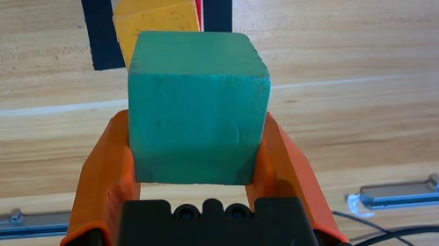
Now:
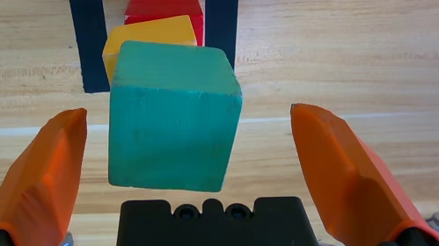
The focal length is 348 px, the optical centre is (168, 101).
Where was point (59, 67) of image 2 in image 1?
[70, 47]
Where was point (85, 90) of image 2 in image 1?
[95, 68]
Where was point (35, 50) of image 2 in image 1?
[48, 32]
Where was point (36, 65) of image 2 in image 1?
[49, 46]
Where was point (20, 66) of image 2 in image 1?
[34, 47]
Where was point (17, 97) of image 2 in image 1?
[32, 77]
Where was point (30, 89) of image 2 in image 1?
[44, 69]
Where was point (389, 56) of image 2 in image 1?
[375, 21]
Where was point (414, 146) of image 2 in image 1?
[406, 108]
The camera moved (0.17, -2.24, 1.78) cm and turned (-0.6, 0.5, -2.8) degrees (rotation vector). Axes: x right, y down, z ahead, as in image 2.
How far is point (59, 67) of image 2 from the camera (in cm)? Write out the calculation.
Match in image 1: (70, 47)
Lens distortion: small
Corrected for the turn = (70, 47) rotated by (0.6, -0.5, 2.8) degrees = (69, 38)
Shift in y = 38 - 67 = -29 px
Pixels from centre = 38 - 101 = -63 px
Depth = (focal length * move down - pixels from centre * move ahead) / shift = (348 * (-2.24) - (-63) * 1.78) / (-29) = (-779.52 - (-112.14)) / (-29) = -667.38 / (-29) = 23.0 cm
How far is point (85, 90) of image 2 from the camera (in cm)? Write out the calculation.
Match in image 1: (95, 68)
Lens distortion: small
Corrected for the turn = (95, 68) rotated by (0.6, -0.5, 2.8) degrees = (94, 61)
Shift in y = 61 - 90 = -29 px
Pixels from centre = 61 - 101 = -40 px
Depth = (focal length * move down - pixels from centre * move ahead) / shift = (348 * (-2.24) - (-40) * 1.78) / (-29) = (-779.52 - (-71.2)) / (-29) = -708.32 / (-29) = 24.4 cm
